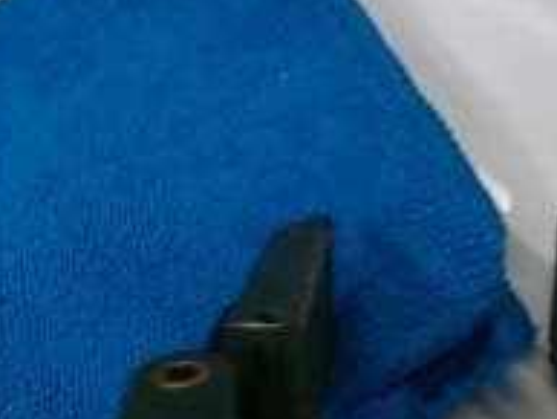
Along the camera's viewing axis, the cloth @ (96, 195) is 0.13 metres out.
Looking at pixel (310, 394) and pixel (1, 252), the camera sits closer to pixel (310, 394).
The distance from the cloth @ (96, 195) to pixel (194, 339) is 0.04 metres.
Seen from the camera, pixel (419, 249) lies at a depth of 0.09 metres.
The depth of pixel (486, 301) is 0.08 metres.
